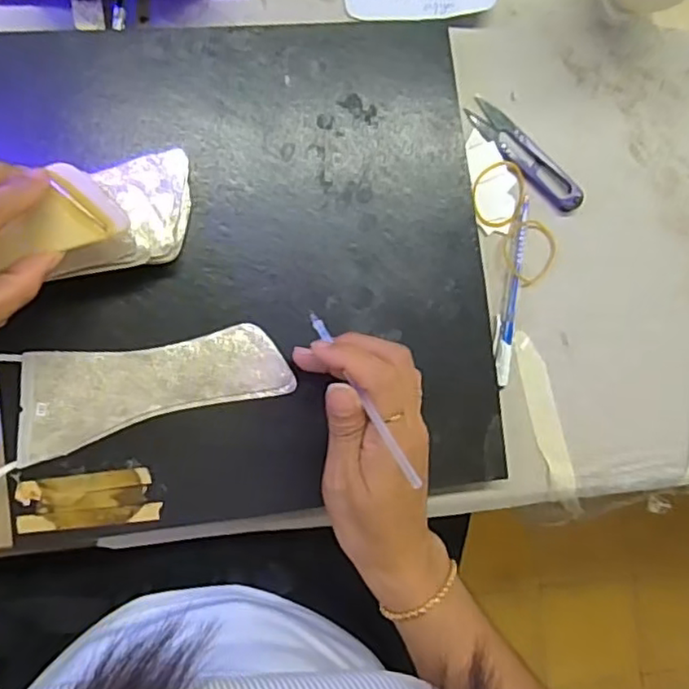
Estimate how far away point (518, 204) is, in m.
0.436
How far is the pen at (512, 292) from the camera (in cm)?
43.4
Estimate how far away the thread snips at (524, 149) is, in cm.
44.1
